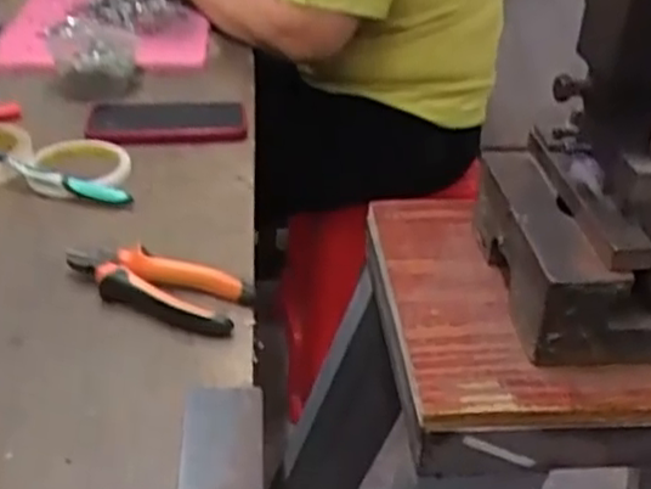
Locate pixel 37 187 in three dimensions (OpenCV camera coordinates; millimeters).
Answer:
(-266, -52, 750)

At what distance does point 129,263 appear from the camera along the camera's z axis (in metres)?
0.616

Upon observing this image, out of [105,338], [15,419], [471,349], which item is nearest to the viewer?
[15,419]

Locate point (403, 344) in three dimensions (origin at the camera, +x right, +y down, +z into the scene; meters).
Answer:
(0.062, 0.079, 0.648)

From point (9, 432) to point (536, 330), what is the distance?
36.9 centimetres

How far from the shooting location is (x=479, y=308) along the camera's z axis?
26.88 inches

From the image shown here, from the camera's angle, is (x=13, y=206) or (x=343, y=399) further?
(x=343, y=399)

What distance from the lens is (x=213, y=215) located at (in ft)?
2.439

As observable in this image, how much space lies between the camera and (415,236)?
0.778 m

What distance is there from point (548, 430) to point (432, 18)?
0.703 meters

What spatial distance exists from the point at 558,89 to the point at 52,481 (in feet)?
1.465

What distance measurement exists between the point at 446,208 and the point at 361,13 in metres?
0.442

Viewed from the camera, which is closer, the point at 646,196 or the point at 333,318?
the point at 646,196

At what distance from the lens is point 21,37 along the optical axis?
1.040 meters

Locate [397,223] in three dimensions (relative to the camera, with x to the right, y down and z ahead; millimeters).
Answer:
(70, -21, 801)

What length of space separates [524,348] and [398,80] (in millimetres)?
635

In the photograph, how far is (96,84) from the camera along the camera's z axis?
94.8cm

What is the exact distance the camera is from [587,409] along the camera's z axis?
23.30 inches

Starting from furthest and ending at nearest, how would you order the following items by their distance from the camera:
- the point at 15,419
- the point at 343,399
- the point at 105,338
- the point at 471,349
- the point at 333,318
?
the point at 333,318, the point at 343,399, the point at 471,349, the point at 105,338, the point at 15,419

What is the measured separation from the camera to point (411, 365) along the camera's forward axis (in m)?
0.626

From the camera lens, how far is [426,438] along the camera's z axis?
1.939ft

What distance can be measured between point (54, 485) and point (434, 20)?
0.866 metres
